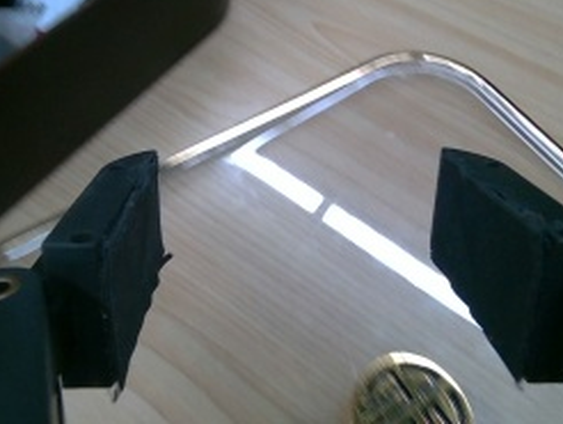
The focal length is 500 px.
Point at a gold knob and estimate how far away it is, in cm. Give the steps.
Position in the image: (413, 393)
Edges: (355, 387), (461, 387)
Apparent span = 461 − 355 = 106 px
Actual span ≈ 3.5 cm
Depth = focal length × actual span / apparent span = 500 × 3.5 / 106 = 16.5 cm
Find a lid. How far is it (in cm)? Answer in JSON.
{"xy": [413, 159], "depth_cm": 21.4}
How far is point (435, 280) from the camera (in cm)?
18.5
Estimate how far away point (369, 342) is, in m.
0.17
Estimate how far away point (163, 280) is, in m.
0.19
